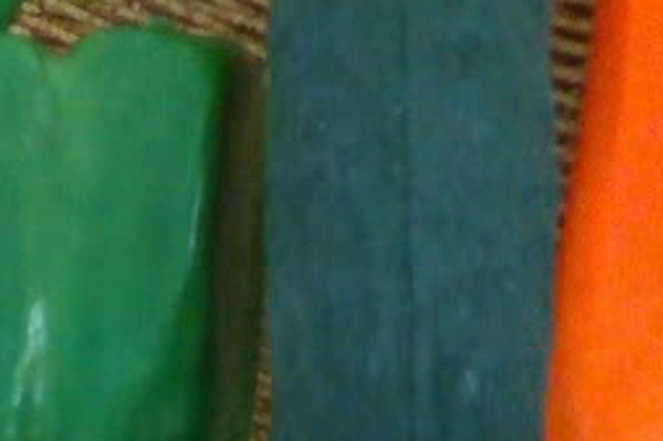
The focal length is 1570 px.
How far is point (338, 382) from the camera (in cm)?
17.7
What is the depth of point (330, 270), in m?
0.179
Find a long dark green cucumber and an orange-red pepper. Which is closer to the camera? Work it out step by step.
Long dark green cucumber: pixel (411, 136), depth: about 17.6 cm
Orange-red pepper: pixel (653, 403), depth: about 24.8 cm
Compare the depths: 17.6 < 24.8
Closer to the camera: long dark green cucumber
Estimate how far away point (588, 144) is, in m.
0.271
